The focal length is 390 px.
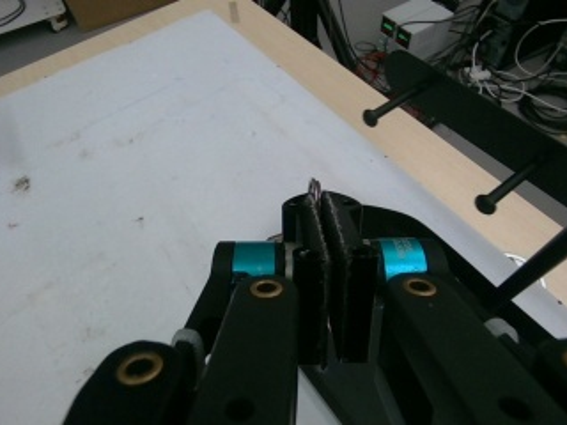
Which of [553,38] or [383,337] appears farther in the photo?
[553,38]

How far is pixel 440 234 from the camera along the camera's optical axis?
1.172ft

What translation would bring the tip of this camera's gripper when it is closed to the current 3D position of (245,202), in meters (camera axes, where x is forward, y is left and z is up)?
(0.277, 0.046, 0.016)

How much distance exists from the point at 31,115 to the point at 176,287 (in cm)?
32.7

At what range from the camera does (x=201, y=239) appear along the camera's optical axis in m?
0.370

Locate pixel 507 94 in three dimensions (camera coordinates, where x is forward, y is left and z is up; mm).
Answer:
(1380, -801, 422)

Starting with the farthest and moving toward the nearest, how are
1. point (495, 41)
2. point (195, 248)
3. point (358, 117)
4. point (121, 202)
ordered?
1. point (495, 41)
2. point (358, 117)
3. point (121, 202)
4. point (195, 248)

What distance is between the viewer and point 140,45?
1.815 feet

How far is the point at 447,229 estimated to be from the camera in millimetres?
360

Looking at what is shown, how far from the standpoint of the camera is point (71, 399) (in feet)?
0.982

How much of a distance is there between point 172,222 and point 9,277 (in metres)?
0.161

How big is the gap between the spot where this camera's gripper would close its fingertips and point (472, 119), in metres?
0.124

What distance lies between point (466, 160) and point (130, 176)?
1.220ft

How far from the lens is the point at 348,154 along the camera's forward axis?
1.364ft

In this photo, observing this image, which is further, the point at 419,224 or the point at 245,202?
the point at 245,202

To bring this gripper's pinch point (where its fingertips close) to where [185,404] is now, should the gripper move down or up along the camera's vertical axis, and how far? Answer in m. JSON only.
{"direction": "down", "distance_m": 0.022}

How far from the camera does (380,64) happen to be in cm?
147.8

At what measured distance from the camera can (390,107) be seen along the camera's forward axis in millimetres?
187

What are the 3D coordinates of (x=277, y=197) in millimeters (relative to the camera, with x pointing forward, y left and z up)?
(391, 7, 15)

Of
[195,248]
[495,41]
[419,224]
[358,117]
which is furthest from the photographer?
[495,41]

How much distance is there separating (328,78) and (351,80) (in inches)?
1.21

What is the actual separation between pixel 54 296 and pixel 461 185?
417mm

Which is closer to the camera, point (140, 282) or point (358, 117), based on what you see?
point (140, 282)

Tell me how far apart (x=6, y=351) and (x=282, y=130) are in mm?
339

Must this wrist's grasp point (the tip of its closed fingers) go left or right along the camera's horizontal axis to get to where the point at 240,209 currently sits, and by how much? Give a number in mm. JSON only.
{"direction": "left", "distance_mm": 51}

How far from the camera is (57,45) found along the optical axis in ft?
5.581

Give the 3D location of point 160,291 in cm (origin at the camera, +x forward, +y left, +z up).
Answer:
(34.4, 11.1, -7.1)
